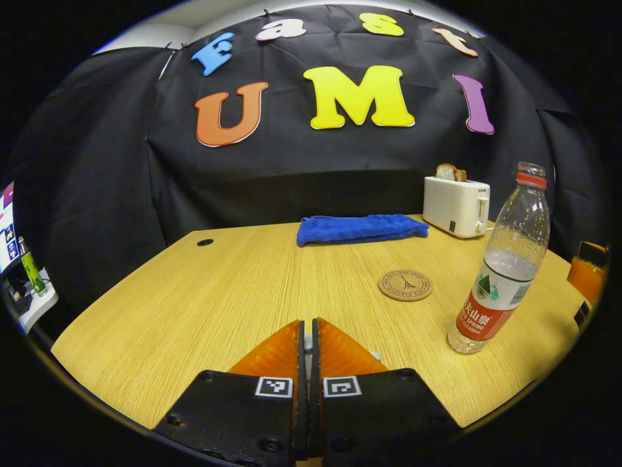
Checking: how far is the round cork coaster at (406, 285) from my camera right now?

Close to 285 mm.

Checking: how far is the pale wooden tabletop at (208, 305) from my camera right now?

Close to 276 mm.

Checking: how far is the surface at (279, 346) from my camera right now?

Close to 106 mm.

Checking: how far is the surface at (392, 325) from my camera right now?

Close to 214 mm.

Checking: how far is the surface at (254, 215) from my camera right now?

Close to 672 mm.

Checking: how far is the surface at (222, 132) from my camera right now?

Close to 604 mm.

